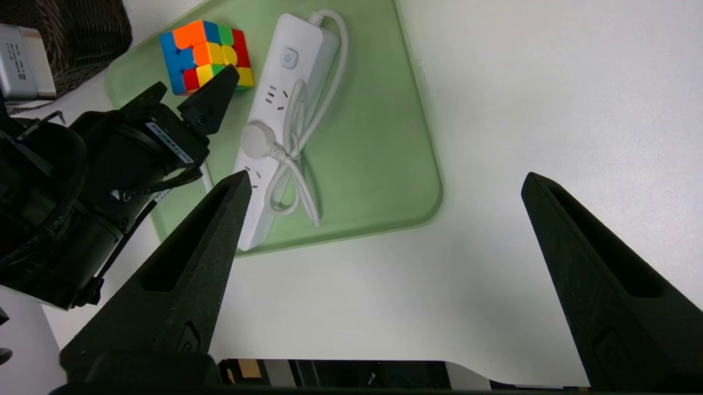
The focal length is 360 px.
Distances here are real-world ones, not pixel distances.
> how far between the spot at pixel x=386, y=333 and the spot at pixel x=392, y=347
I get 1.6 centimetres.
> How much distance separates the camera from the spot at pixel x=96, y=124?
The camera is 24.4 centimetres from the spot at pixel x=96, y=124.
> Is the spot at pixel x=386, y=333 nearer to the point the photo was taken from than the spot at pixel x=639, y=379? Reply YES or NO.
NO
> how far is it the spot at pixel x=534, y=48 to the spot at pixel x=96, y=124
Just about 32.0 centimetres.
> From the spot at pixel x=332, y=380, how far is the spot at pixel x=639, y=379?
That's roughly 54.6 centimetres.
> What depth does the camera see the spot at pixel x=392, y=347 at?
The spot at pixel x=392, y=347 sits about 37.3 centimetres away.
